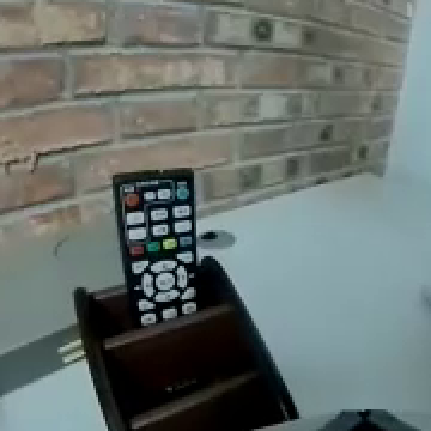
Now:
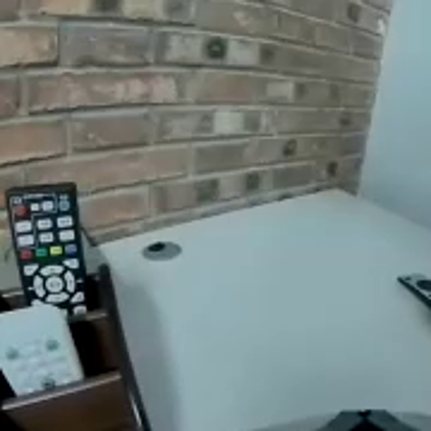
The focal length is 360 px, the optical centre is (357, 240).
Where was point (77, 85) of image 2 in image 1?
[126, 66]
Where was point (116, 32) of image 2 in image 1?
[166, 10]
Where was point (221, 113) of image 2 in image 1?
[266, 97]
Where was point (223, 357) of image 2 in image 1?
[313, 345]
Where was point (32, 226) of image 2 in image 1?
[145, 217]
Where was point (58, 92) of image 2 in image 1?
[105, 73]
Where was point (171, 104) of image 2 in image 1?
[219, 87]
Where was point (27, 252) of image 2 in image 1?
[137, 248]
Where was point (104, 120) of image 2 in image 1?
[152, 104]
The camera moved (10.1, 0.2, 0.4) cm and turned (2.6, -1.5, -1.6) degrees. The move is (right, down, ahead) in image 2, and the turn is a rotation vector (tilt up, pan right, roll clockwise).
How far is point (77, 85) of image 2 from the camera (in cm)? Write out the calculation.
Match in image 1: (126, 66)
Lens distortion: too large to triangulate
Depth by eye ~ 38.0 cm
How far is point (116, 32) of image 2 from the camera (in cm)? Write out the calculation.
Match in image 1: (166, 10)
Lens distortion: too large to triangulate
Depth by eye ~ 38.8 cm
